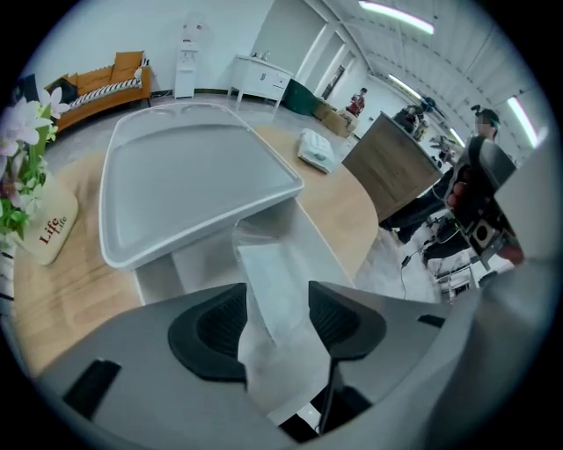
Q1. Compare pixel (339, 118) with pixel (364, 115): which one is closer to the camera?
A1. pixel (339, 118)

Q2. Say the depth of pixel (279, 105). In cm, please. Round it. Just the number.
A2. 253

Q3. Estimate depth: pixel (338, 119). In cm, please. Round it. Just the number.
A3. 278

Q4. Is pixel (382, 122) out past 24 cm from the camera?
A4. Yes.

